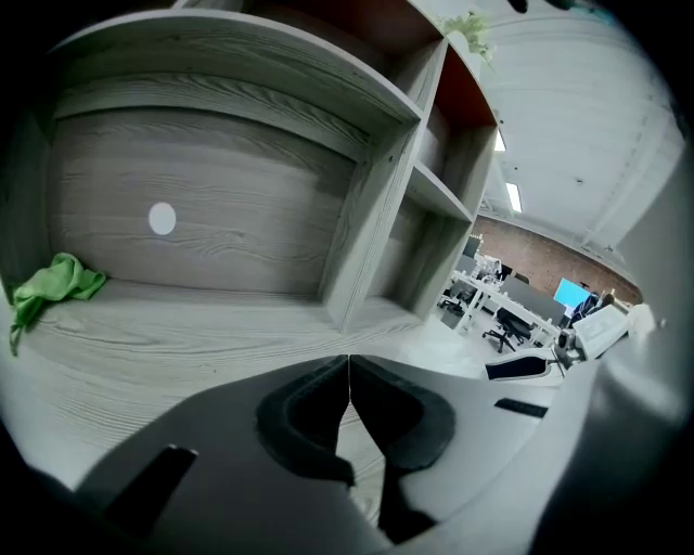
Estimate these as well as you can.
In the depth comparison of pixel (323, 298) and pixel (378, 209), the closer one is pixel (378, 209).
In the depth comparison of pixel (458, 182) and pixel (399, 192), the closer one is pixel (399, 192).
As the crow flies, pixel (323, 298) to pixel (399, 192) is 23.4 centimeters.
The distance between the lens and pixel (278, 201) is 23.8 centimeters.
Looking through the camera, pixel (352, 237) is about 25.6 centimeters away.
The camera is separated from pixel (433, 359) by 26.8 centimeters.
